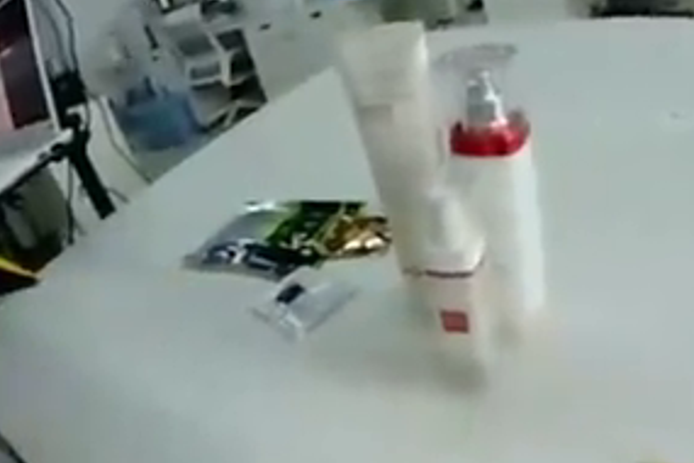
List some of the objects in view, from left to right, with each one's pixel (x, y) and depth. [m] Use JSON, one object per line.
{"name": "office chair", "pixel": [188, 45], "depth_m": 3.389}
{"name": "white squeeze tube", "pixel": [385, 69], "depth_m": 0.250}
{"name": "white bottle with red collar", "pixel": [493, 164], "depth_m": 0.238}

